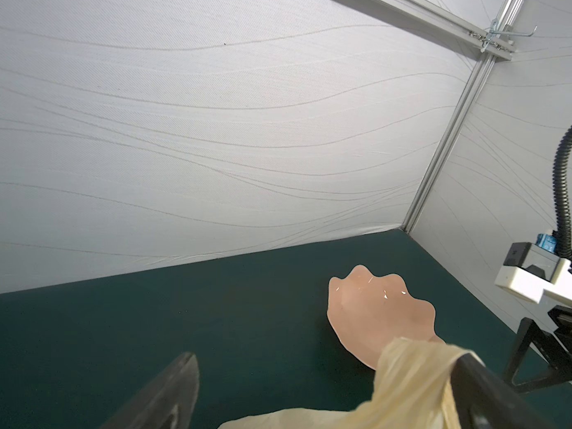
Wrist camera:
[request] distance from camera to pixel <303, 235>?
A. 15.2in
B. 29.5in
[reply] B
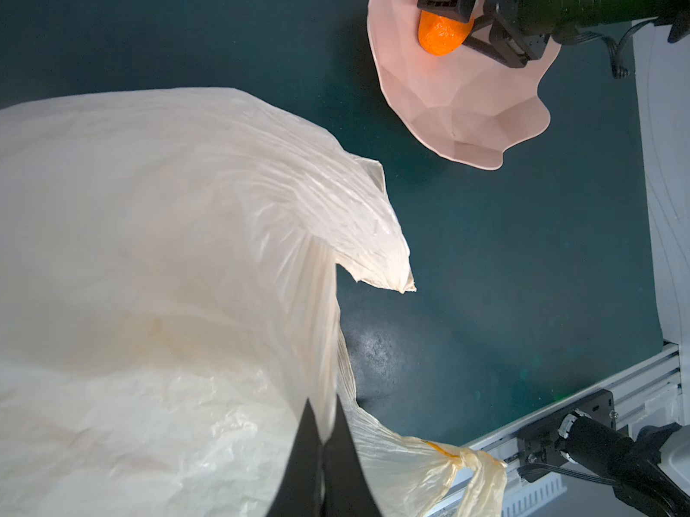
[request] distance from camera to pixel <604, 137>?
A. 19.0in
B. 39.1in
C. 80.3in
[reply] A
